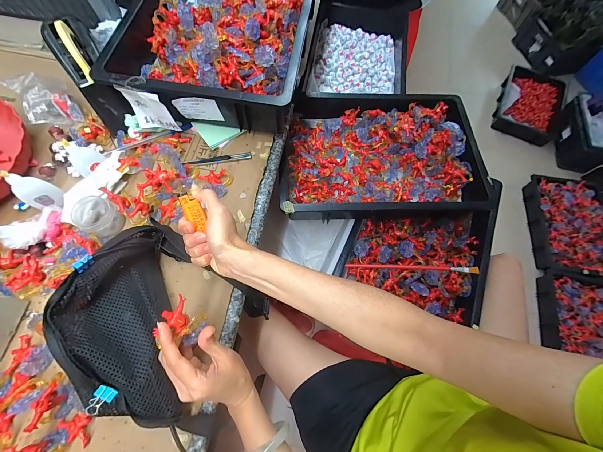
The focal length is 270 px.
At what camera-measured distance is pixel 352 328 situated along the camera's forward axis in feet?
1.037

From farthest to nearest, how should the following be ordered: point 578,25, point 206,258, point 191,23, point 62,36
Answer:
1. point 578,25
2. point 191,23
3. point 62,36
4. point 206,258

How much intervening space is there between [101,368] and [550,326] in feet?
4.822

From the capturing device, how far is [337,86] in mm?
896

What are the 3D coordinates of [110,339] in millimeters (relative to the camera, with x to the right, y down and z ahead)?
(-216, 128, 303)

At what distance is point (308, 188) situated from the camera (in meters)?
0.600

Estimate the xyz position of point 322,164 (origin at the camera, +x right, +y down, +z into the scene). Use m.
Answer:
(0.047, -0.137, 0.599)

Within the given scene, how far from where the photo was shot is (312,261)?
0.676 m

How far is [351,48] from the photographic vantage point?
948mm

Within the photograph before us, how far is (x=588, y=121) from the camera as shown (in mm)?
1492

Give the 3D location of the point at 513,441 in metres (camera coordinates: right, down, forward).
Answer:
(0.180, 0.183, 0.227)

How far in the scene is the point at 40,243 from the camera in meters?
0.411

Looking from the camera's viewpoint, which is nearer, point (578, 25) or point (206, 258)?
point (206, 258)

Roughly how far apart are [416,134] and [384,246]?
0.285 meters

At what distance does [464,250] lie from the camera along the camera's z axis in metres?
0.645

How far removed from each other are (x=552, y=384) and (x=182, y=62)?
639mm

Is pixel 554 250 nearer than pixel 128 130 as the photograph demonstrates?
No

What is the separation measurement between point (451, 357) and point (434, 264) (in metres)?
0.378

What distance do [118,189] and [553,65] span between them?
2722 millimetres

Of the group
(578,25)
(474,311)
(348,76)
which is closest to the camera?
(474,311)

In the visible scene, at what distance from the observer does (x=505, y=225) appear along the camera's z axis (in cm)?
131.9

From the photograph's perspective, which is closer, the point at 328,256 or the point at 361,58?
the point at 328,256

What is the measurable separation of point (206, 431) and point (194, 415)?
0.026m
